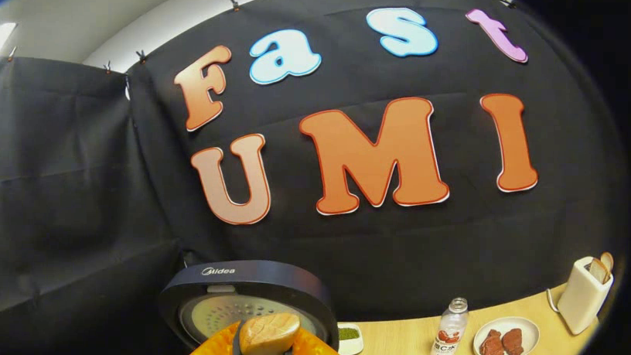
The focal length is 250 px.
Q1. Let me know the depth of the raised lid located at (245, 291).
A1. 20.4 cm

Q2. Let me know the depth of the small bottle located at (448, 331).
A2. 35.7 cm

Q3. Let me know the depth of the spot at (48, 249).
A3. 33.7 cm

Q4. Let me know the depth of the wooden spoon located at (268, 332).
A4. 9.3 cm

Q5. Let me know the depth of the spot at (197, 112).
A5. 78.9 cm

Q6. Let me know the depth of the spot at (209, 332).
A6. 22.9 cm

